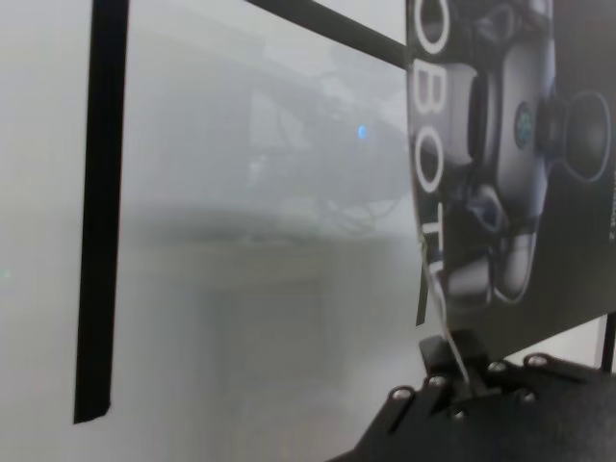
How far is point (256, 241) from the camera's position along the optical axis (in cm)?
29.5

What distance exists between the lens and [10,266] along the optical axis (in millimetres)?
209

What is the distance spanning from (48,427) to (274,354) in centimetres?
12.2

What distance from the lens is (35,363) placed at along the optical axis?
0.22 m

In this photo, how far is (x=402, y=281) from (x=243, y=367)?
15.1 centimetres

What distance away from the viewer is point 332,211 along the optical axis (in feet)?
1.11

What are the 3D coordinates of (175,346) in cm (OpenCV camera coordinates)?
(-6.4, 4.8, 26.6)

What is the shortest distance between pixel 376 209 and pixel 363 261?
3.5 cm

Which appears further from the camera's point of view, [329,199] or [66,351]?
[329,199]

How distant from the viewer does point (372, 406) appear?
0.40 meters

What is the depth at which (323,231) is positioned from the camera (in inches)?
13.13

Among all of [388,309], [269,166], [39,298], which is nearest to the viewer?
[39,298]

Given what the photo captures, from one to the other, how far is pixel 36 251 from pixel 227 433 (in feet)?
0.45

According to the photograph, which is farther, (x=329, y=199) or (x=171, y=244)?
(x=329, y=199)

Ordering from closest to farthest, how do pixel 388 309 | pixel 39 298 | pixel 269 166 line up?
pixel 39 298 → pixel 269 166 → pixel 388 309

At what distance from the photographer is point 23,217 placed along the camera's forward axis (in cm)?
21.0

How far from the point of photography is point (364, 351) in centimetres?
38.3

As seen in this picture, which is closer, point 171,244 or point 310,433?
point 171,244

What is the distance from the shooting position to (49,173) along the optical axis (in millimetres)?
214

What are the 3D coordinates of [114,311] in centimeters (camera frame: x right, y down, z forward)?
(-8.3, 2.9, 24.1)

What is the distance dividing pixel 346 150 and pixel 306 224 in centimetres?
5.3

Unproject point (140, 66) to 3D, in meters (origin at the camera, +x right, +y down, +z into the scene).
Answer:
(-0.070, -0.070, 0.234)

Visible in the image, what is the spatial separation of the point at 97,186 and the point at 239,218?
74mm
